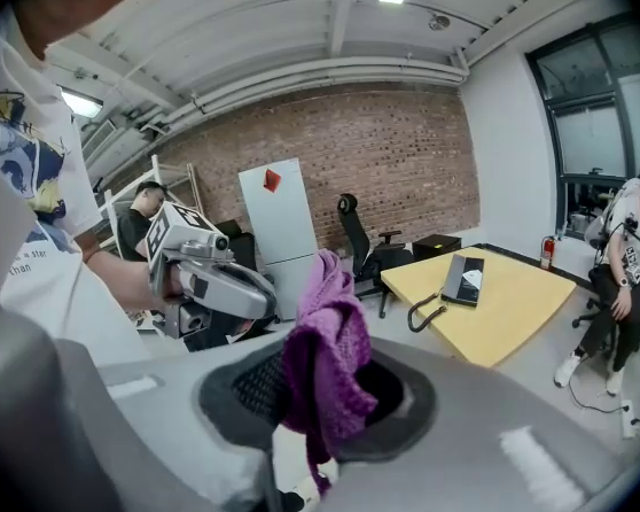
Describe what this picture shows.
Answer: A wide-angle view from a gripper shows a purple cloth held in its jaws, with a yellow table, a black office chair, a pale refrigerator-like cabinet, a brick wall and several people around the room.
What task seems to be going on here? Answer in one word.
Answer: Gripping
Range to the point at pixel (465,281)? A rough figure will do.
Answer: 0.5 meters
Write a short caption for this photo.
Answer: A gripper holds a purple cloth in a room with a brick wall.
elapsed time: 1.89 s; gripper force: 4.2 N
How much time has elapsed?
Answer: 1.89 s
